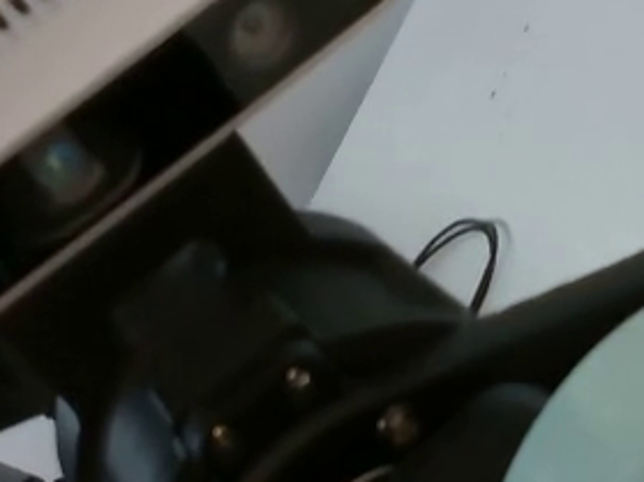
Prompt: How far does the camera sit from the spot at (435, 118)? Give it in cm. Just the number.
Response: 108.0

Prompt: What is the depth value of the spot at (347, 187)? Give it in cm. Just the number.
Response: 117.9

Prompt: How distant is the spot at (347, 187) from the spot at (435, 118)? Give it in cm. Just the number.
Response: 12.9

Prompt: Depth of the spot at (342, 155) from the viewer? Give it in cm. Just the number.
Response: 122.8

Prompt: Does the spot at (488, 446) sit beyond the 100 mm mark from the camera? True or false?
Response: true

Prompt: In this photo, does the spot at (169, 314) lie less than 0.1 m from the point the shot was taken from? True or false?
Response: false

